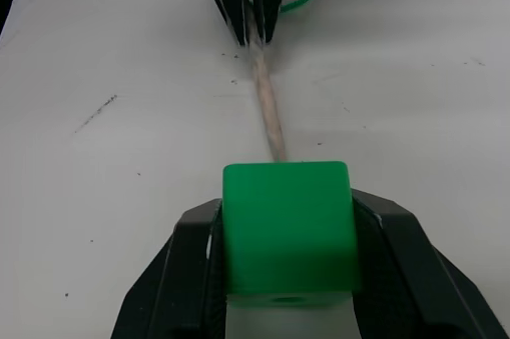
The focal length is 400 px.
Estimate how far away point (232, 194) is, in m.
0.083
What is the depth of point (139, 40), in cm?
13.6
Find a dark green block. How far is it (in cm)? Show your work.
Location: (288, 227)
Endpoints: (224, 237), (355, 227)
Size in the image = √((355 - 224)² + (237 - 227)²) = 131 px
Physical size ≈ 2.6 cm
Distance from the camera = focal length × physical size / size in the image = 400 × 2.6 / 131 = 7.9 cm
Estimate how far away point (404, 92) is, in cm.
12.5
